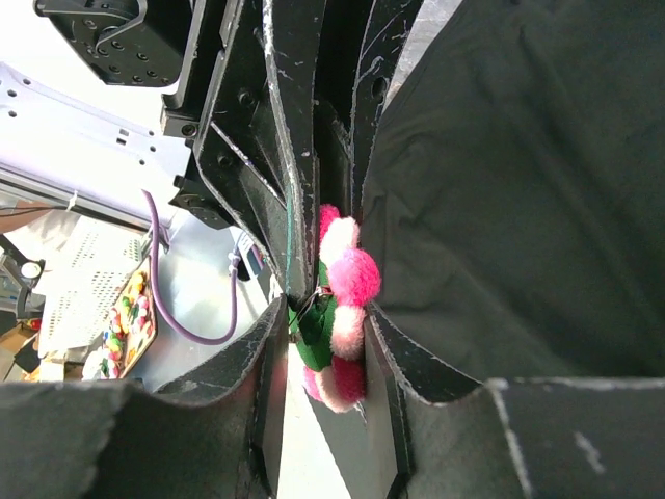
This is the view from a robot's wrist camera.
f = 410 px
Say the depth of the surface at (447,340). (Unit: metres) 0.32m
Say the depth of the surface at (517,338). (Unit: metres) 0.28m
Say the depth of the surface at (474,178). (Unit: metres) 0.34m
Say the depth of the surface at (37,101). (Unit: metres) 0.37m
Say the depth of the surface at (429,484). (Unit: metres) 0.06m
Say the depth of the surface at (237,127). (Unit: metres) 0.16m
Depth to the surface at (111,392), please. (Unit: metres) 0.03m
